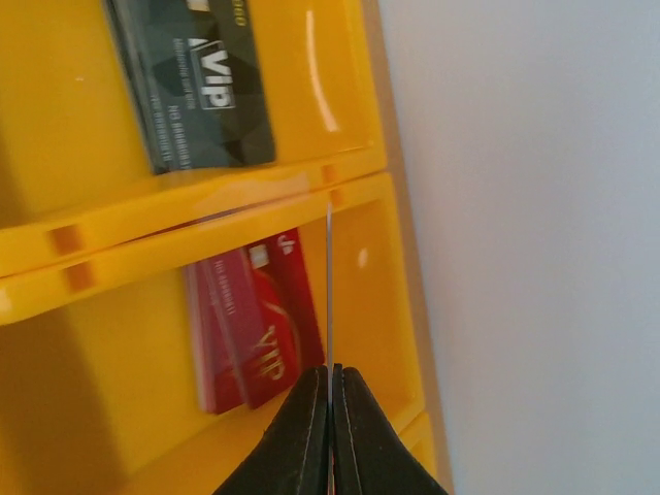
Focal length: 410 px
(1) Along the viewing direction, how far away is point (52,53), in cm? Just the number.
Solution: 15.4
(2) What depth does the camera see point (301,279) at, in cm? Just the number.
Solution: 22.1
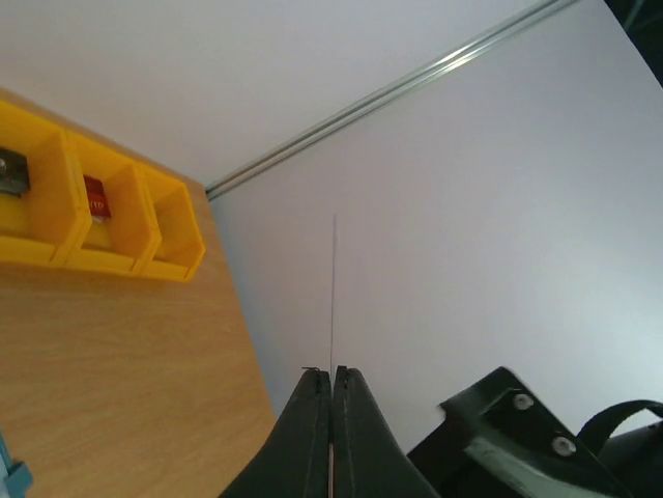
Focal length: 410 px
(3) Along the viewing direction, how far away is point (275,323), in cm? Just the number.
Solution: 89.9
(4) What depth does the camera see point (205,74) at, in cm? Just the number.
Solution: 66.9
